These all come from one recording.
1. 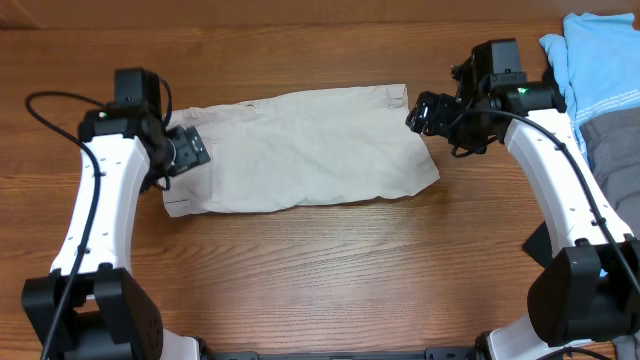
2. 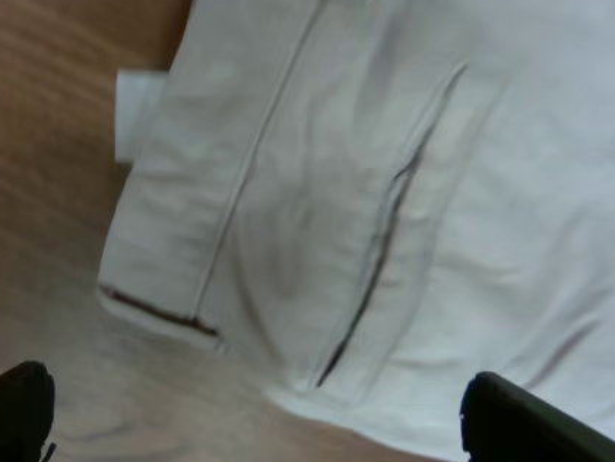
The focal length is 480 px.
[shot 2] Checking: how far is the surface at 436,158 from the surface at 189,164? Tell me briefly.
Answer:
Just about 11.0 centimetres.
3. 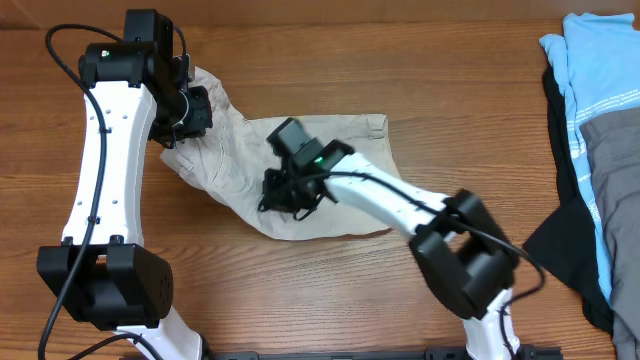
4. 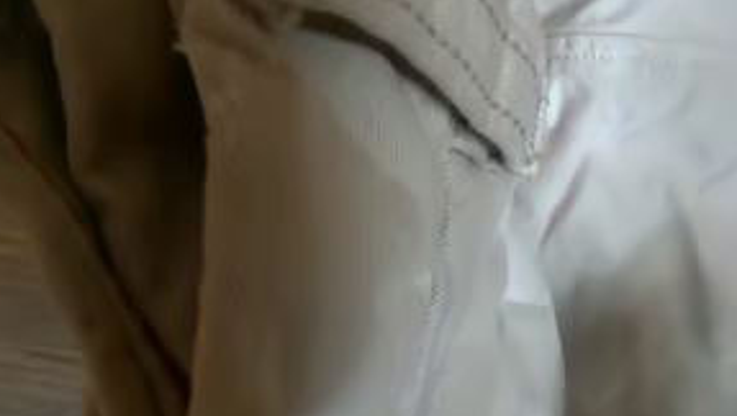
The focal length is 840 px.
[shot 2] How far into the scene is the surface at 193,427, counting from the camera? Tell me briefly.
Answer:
Approximately 23.6 centimetres.
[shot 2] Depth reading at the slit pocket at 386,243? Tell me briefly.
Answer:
22.4 centimetres, roughly.
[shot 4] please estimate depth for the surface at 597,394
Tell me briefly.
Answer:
Looks like 29.6 centimetres.
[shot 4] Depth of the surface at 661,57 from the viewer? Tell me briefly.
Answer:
The surface at 661,57 sits about 28.8 centimetres away.
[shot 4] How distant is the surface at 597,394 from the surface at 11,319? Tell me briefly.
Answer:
About 20.3 centimetres apart.
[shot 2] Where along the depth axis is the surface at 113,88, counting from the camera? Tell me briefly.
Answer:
Around 19.2 centimetres.
